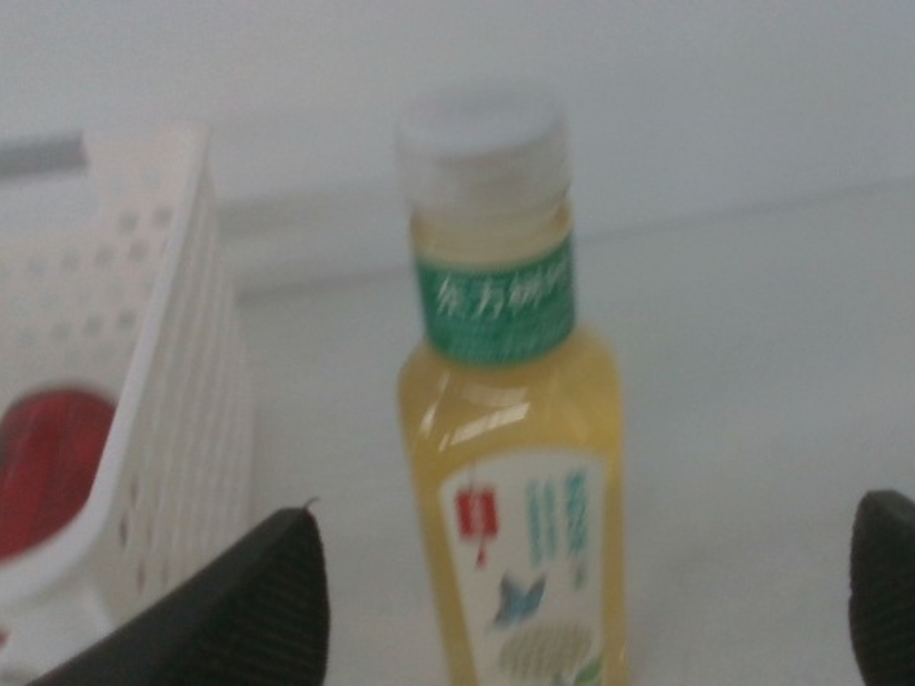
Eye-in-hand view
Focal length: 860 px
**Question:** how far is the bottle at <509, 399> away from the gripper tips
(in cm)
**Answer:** 10.3 cm

